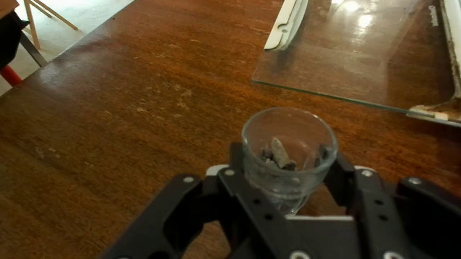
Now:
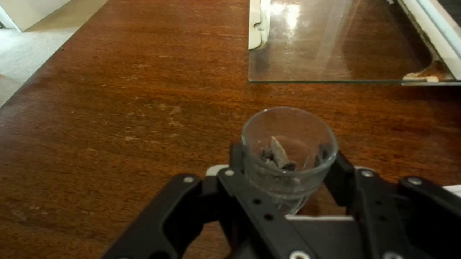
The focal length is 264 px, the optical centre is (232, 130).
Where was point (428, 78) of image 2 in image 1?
[436, 114]
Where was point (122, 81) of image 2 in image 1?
[151, 57]
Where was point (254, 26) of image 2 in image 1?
[278, 27]
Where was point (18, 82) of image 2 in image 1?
hidden
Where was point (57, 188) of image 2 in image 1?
[72, 138]
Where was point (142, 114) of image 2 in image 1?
[158, 90]
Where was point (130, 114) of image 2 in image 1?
[148, 88]
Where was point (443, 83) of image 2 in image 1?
[452, 123]
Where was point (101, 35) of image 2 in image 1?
[148, 10]
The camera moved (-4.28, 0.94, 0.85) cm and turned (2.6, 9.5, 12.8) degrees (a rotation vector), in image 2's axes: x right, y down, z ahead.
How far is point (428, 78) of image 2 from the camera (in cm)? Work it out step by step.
In image 1: (436, 114)
Lens distortion: small
Without the rotation = (436, 114) rotated by (-2.6, -9.5, -12.8) degrees = (367, 91)
Parallax in x = 367 - 428 = -61 px
Pixels from centre = 367 - 232 = 135 px
Depth = (focal length × move right - pixels from centre × move ahead) / parallax = (264 × (-4.28) - 135 × 0.85) / (-61) = (-1129.92 - 114.75) / (-61) = -1244.67 / (-61) = 20.4 cm
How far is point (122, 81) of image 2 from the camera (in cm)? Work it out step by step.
In image 1: (151, 57)
Lens distortion: small
Without the rotation = (151, 57) rotated by (-2.6, -9.5, -12.8) degrees = (87, 91)
Parallax in x = 87 - 122 = -35 px
Pixels from centre = 87 - 232 = -145 px
Depth = (focal length × move right - pixels from centre × move ahead) / parallax = (264 × (-4.28) - (-145) × 0.85) / (-35) = (-1129.92 - (-123.25)) / (-35) = -1006.67 / (-35) = 28.8 cm
